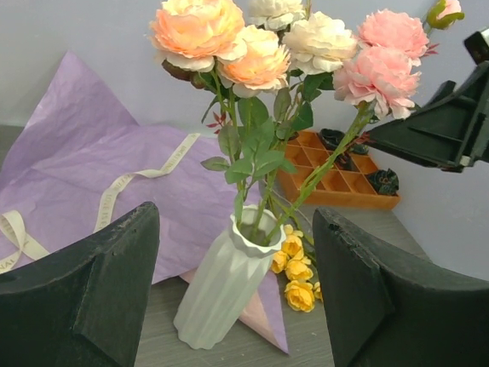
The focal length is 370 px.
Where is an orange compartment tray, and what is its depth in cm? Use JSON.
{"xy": [344, 190], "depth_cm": 95.3}
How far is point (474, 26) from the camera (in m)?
0.873
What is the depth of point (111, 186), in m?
0.698
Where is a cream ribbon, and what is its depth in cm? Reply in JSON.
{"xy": [10, 222], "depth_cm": 54.9}
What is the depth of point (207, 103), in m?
0.914
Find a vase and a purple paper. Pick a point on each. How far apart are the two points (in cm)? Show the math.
Vase: pixel (233, 268), depth ~ 42.8 cm
Purple paper: pixel (83, 145), depth ~ 75.5 cm
Difference in the image plane ~ 35.5 cm
Depth difference = 75.5 - 42.8 = 32.7 cm
Total distance = sqrt(difference in the image plane**2 + depth difference**2) = sqrt(35.5**2 + 32.7**2) = 48.3 cm
